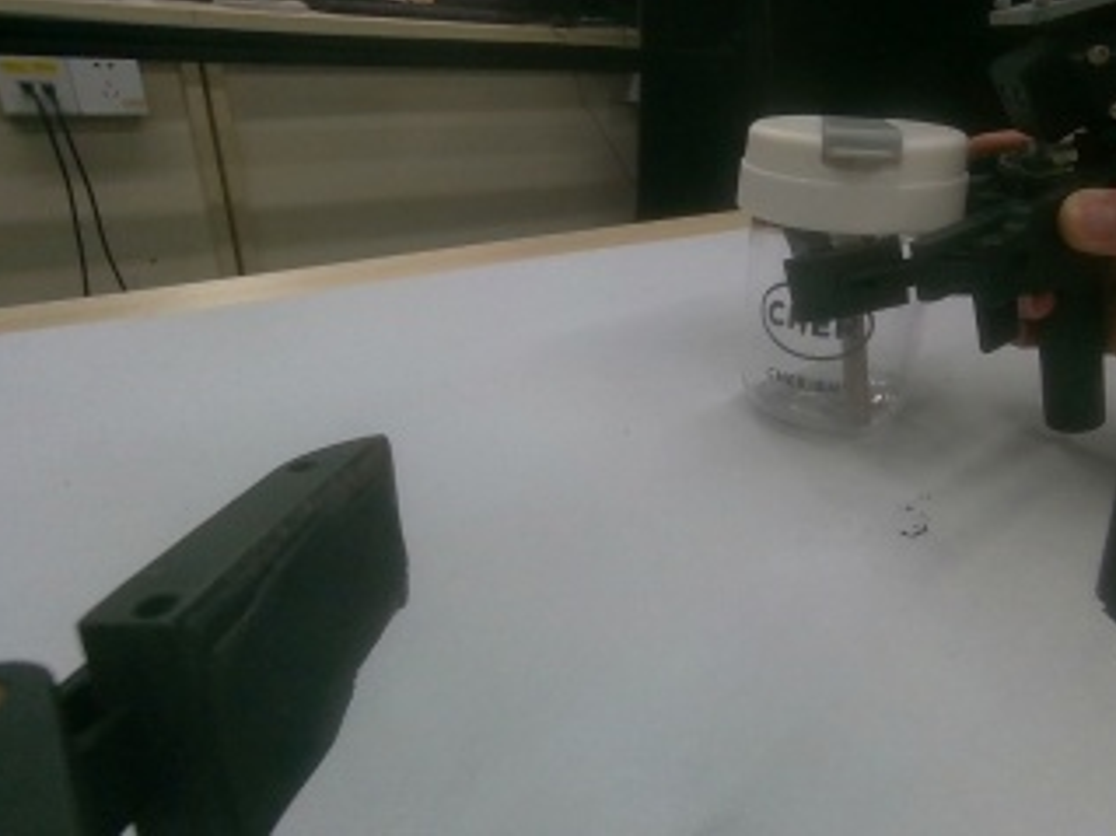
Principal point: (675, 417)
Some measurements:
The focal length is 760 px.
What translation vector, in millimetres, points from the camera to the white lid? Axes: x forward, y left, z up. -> 252, -55, 80
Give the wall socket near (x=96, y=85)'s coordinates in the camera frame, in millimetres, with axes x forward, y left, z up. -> 1139, 876, 501
